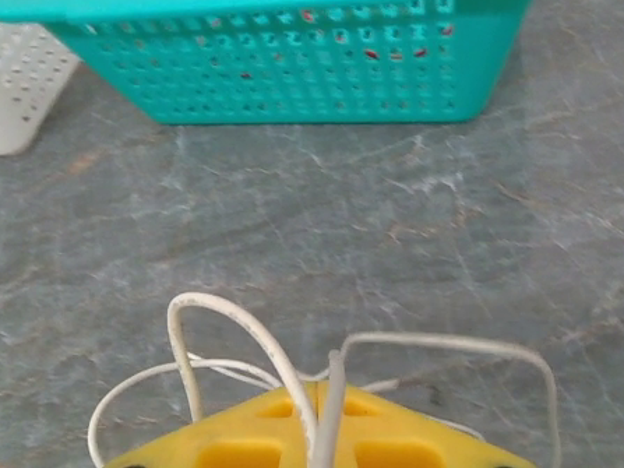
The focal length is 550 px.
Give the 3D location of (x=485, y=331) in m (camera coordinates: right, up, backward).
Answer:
(0.068, -0.038, -0.217)

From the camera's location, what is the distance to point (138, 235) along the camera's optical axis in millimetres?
281

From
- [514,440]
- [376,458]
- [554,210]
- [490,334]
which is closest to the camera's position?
[376,458]

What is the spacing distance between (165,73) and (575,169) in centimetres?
20.2

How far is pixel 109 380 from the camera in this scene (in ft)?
0.780

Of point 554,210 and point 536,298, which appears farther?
point 554,210

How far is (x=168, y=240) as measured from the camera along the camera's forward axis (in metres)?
0.275

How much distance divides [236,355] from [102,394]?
0.196ft

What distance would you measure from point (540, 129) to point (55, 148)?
0.921 feet

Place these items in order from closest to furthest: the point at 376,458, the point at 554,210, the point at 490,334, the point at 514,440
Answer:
1. the point at 376,458
2. the point at 514,440
3. the point at 490,334
4. the point at 554,210

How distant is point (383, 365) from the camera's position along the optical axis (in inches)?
8.56

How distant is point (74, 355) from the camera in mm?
249

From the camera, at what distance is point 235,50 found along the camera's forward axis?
0.241 metres

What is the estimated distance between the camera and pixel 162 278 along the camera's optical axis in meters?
0.262

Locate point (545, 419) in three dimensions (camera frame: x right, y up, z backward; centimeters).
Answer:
(8.2, -6.5, -19.5)

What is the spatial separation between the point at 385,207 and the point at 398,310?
5.4cm

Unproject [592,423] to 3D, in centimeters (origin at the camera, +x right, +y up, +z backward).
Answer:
(9.7, -6.6, -19.0)

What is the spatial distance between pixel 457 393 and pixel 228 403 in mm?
89

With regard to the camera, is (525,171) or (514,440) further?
(525,171)

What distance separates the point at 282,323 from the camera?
236 millimetres

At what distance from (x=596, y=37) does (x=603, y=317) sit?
17.3cm

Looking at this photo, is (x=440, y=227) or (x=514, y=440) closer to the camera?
(x=514, y=440)

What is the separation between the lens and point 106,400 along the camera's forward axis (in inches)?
9.17
